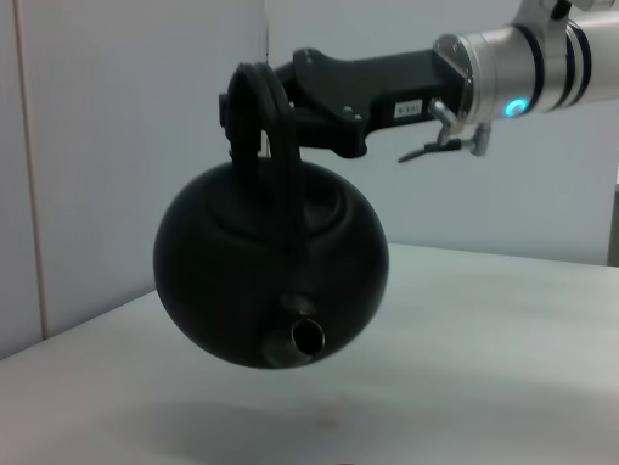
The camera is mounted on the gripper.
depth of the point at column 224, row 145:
32.2 in
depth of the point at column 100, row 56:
24.3 in
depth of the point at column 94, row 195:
24.6 in
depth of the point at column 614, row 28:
17.6 in
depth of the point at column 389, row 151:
34.2 in
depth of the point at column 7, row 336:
21.8 in
